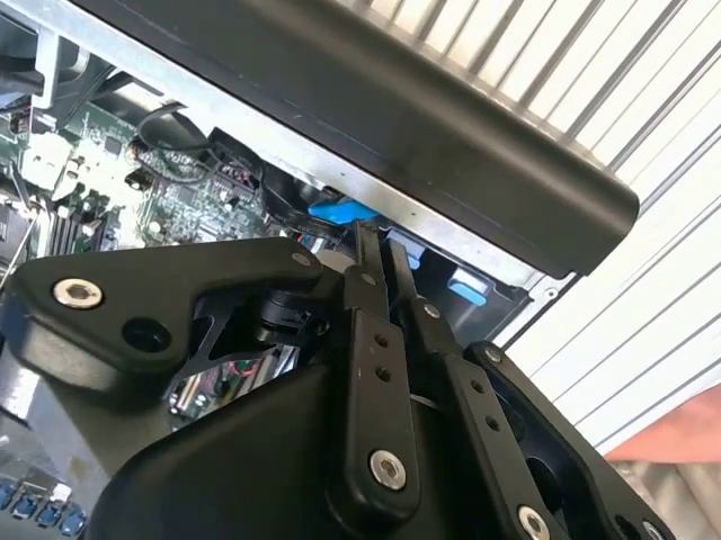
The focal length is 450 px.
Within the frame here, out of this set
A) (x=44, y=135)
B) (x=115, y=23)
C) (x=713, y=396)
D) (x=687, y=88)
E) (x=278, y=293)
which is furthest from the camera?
(x=713, y=396)

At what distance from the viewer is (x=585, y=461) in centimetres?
9.0

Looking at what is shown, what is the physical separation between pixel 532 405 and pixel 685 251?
0.29 meters

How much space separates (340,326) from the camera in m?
0.10

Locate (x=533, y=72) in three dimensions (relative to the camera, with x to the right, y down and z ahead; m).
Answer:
(0.105, -0.118, 0.267)

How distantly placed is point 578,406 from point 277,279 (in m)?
0.40

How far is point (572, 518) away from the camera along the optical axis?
3.39 inches

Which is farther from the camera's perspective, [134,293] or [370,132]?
[370,132]

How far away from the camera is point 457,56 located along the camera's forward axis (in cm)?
26.6

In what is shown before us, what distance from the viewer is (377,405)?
7.6 centimetres

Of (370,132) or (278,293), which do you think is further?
(370,132)

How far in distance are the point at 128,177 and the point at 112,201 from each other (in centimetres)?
3.5

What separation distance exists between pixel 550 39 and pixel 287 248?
0.749 ft

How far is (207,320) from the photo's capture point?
0.10m

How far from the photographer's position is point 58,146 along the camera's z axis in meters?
0.33

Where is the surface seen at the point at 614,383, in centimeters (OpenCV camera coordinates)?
(22.6, 10.2, 39.1)

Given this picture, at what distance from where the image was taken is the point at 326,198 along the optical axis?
17.4cm

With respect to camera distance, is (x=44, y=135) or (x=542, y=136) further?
(x=44, y=135)

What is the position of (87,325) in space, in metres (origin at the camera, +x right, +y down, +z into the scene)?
(-0.040, 0.009, 0.066)

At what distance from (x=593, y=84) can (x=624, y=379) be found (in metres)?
0.26

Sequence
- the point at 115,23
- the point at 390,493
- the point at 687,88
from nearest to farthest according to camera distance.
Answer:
1. the point at 390,493
2. the point at 115,23
3. the point at 687,88

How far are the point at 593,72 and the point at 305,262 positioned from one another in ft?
0.80

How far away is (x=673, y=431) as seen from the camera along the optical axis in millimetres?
525
